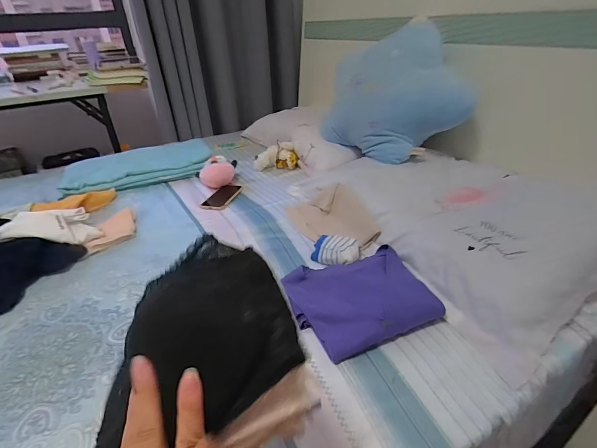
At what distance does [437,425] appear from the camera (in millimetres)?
444

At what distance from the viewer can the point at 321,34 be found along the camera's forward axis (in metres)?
1.369

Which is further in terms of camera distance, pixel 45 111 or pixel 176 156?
pixel 45 111

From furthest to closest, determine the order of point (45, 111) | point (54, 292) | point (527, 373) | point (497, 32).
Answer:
1. point (45, 111)
2. point (497, 32)
3. point (54, 292)
4. point (527, 373)

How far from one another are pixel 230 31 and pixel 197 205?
3.084 ft

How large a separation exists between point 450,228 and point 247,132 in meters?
1.050

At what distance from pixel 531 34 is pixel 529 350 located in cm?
81.5

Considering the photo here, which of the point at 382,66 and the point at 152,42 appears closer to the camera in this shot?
the point at 382,66

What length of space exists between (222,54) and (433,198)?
121.7cm

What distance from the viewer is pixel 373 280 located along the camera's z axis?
0.606 metres

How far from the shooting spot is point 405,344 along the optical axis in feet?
1.792

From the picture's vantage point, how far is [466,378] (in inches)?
19.55

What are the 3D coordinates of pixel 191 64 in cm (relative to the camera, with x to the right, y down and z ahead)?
(-46.5, -69.1, 142.7)

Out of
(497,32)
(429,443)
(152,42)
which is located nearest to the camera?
(429,443)

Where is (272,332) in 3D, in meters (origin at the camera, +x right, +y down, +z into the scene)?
(-0.018, 0.076, 0.231)

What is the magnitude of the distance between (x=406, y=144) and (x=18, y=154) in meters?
2.154

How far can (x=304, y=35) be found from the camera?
1.507 m

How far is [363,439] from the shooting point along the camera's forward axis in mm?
436

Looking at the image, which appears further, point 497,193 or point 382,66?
point 382,66

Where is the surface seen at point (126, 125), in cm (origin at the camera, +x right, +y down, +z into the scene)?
(-115.3, -65.9, 220.1)

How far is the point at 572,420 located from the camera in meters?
0.810

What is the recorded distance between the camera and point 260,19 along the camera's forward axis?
1.511 meters

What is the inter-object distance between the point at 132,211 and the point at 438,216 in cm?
80.9
